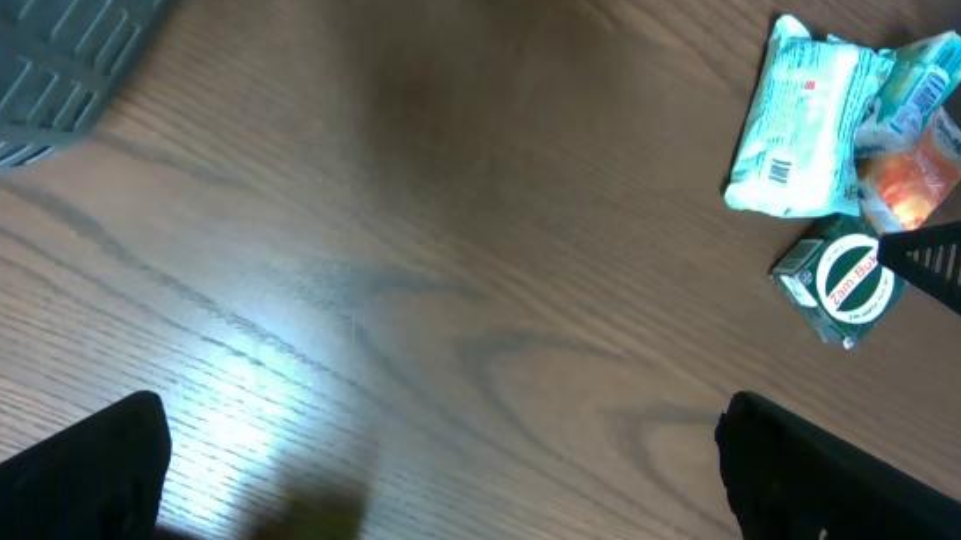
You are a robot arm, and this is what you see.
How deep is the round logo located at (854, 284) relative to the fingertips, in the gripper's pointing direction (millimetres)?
Roughly 232 millimetres.
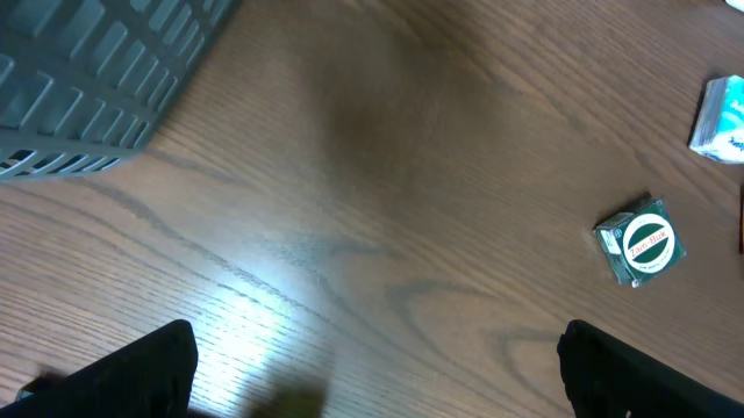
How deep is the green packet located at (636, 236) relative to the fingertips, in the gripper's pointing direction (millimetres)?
Roughly 234 millimetres.
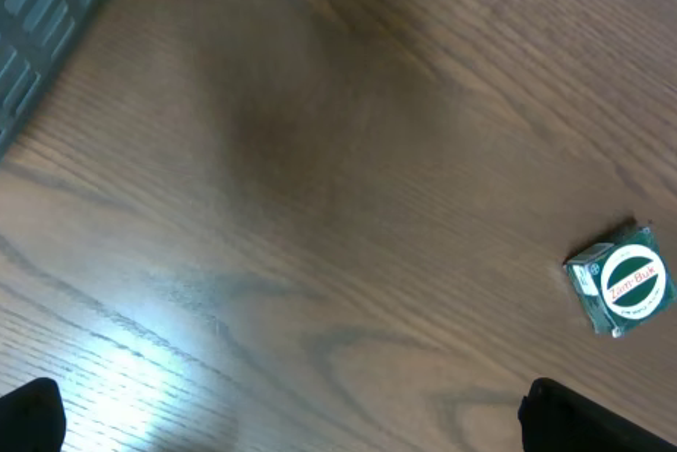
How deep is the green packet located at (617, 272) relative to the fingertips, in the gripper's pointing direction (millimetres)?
Roughly 234 millimetres.
